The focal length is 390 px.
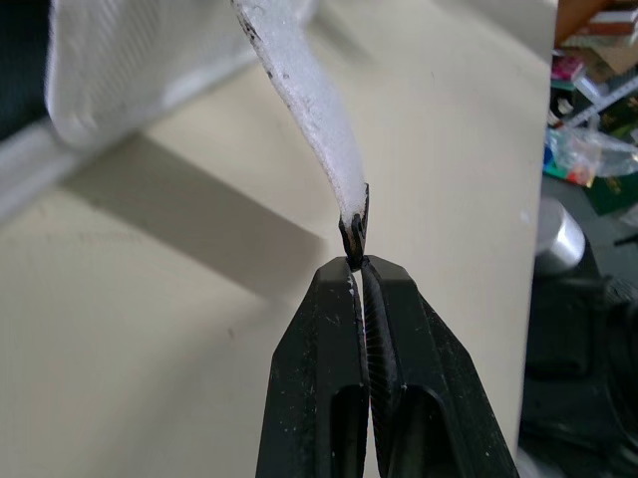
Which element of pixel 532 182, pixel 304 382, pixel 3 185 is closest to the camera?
pixel 304 382

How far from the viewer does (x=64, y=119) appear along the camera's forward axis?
88mm

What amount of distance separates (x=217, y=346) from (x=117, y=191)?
4.7 cm

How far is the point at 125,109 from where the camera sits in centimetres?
10.4

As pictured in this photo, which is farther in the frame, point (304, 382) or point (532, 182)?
point (532, 182)

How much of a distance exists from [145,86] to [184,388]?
0.079 metres

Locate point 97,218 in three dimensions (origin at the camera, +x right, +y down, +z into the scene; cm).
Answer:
(-5.5, -0.5, 9.5)

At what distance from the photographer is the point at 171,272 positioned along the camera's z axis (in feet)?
0.327

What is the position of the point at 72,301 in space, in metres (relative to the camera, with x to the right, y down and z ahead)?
(-0.056, 0.014, 0.088)

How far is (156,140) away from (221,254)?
37mm

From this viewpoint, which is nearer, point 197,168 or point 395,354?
point 395,354

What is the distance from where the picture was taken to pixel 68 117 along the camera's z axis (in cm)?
8.8

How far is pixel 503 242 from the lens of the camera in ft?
0.529

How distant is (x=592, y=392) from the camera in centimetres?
25.0

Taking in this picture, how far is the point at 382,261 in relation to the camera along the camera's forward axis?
0.095 metres

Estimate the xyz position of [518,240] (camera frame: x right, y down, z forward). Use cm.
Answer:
(8.4, 0.0, 16.6)

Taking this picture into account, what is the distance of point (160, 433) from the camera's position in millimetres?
85

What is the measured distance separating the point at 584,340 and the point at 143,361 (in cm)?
28.5

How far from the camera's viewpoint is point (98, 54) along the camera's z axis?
8.1 centimetres

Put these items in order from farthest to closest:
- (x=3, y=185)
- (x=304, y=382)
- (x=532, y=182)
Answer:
(x=532, y=182) > (x=3, y=185) > (x=304, y=382)

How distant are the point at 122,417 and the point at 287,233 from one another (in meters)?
0.062

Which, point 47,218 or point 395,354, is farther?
point 47,218

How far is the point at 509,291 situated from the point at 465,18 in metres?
0.154
